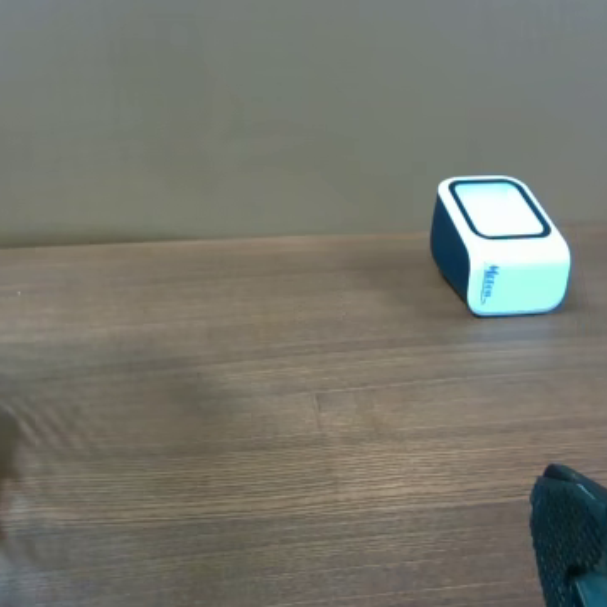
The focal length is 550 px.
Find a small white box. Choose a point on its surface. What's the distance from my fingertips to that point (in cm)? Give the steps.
Where the fingertips would meet: at (249, 498), depth ≈ 9.5 cm
Small white box: at (499, 252), depth ≈ 45.0 cm
Forward = object depth - fingertip depth = 45.0 - 9.5 = 35.5 cm
Right of the fingertips ≈ 20.2 cm
Down from the fingertips ≈ -7.7 cm
Total distance = √(forward² + right² + down²) = √(35.5² + 20.2² + (-7.7)²) = 41.6 cm
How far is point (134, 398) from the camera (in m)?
0.386
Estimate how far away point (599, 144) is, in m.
0.607
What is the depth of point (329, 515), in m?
0.298
